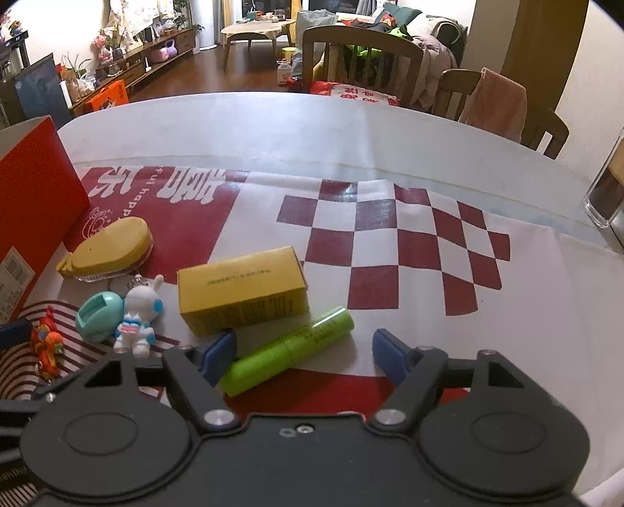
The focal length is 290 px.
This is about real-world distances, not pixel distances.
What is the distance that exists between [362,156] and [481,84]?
0.63 meters

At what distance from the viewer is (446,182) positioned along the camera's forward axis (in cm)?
26.9

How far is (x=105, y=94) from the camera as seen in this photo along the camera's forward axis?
5.607 feet

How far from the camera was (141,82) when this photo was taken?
236.2cm

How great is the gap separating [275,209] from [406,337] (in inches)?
5.50

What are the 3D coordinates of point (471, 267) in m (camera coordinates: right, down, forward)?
(0.129, 0.001, 0.201)

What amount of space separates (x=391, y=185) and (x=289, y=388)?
7.22 inches

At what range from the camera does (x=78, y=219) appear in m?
0.22

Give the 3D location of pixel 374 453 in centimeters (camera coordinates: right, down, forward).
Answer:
(1.3, 3.5, 4.6)

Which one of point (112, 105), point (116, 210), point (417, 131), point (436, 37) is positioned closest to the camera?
point (116, 210)

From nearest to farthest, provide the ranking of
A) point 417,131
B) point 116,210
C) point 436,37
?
point 116,210 < point 417,131 < point 436,37

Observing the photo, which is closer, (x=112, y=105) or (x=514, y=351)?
(x=514, y=351)

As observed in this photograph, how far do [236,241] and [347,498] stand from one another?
193mm

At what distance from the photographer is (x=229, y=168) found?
0.874ft

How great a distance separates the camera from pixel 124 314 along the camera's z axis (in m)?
0.16

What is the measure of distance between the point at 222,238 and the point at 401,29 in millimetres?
1795

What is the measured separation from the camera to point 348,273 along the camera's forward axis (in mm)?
195

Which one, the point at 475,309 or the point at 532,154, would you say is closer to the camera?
the point at 475,309

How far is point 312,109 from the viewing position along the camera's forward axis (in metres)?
0.35

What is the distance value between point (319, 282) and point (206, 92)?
8.861 ft

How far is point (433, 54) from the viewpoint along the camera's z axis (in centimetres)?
117.2

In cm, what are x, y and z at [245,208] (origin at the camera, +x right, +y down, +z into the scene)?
(-4.9, -4.8, 23.1)

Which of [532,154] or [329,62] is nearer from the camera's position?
[532,154]
